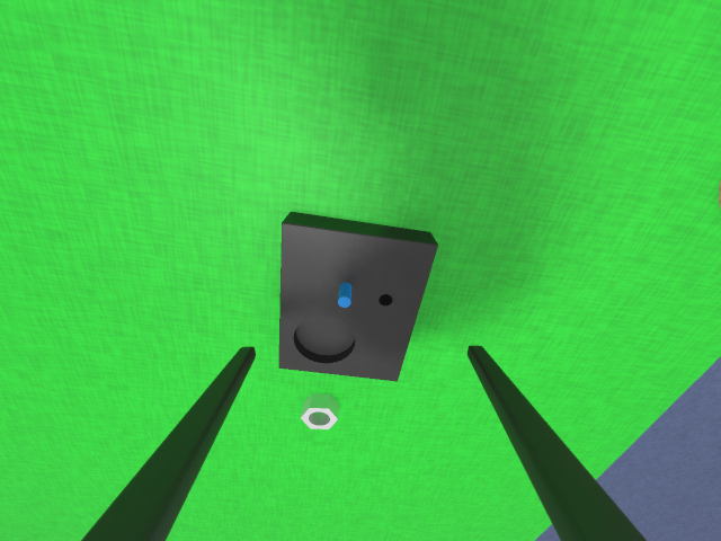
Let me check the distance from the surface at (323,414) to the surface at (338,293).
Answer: 131 mm
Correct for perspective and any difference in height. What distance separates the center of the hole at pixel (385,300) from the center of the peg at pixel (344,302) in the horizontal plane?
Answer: 24 mm
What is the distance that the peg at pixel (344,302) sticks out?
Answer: 15 mm
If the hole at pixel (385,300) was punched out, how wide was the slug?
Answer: 8 mm
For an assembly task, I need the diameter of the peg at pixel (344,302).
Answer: 7 mm
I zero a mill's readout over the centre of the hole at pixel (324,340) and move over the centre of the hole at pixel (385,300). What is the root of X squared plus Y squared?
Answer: 48 mm
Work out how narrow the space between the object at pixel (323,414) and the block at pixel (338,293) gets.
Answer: 44 mm
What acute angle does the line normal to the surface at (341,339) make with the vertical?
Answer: 0°
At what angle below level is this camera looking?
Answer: 62°
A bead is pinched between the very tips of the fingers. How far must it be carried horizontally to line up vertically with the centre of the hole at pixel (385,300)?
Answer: 15 mm
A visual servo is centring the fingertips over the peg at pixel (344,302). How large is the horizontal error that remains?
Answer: 17 mm
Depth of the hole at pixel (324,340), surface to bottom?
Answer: 7 mm
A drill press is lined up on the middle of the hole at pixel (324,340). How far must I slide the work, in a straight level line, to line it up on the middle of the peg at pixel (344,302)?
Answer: 41 mm
